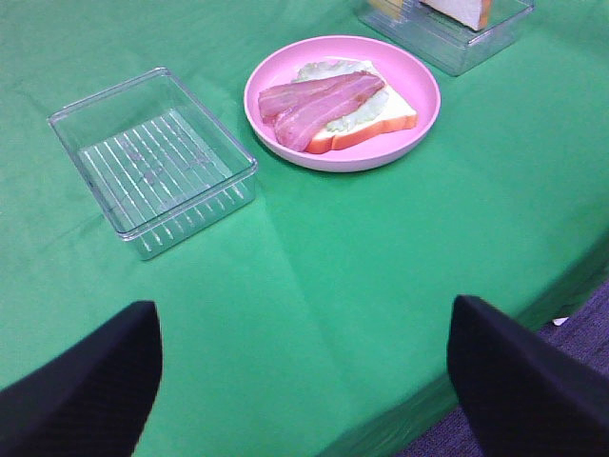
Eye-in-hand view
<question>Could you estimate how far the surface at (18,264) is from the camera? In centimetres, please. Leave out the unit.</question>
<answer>42.4</answer>
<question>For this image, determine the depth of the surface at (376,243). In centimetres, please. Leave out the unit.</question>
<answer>42.7</answer>
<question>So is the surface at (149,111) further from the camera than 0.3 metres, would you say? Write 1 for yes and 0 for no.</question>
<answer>1</answer>
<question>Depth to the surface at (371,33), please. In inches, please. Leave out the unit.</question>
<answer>24.9</answer>
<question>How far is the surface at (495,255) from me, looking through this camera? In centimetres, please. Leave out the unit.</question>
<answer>41.5</answer>
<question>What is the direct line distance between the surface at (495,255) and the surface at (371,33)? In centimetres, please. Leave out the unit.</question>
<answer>35.9</answer>
